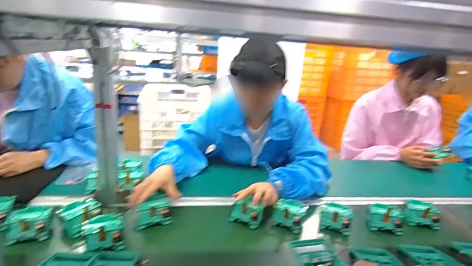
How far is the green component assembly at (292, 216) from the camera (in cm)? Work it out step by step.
Edge pixels: (273, 206), (304, 216)
Physical size ≈ 8.4 cm
Size in the image = √((304 − 273)² + (216 − 206)²) = 33 px
Focal length ≈ 290 px
Depth = focal length × physical size / size in the image = 290 × 8.4 / 33 = 73.8 cm
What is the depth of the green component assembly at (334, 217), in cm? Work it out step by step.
Edge pixels: (320, 216), (353, 216)
Physical size ≈ 8.7 cm
Size in the image = 353 − 320 = 33 px
Depth = focal length × physical size / size in the image = 290 × 8.7 / 33 = 76.5 cm
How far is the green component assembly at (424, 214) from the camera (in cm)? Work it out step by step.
Edge pixels: (404, 213), (440, 213)
Physical size ≈ 9.6 cm
Size in the image = 440 − 404 = 36 px
Depth = focal length × physical size / size in the image = 290 × 9.6 / 36 = 77.3 cm
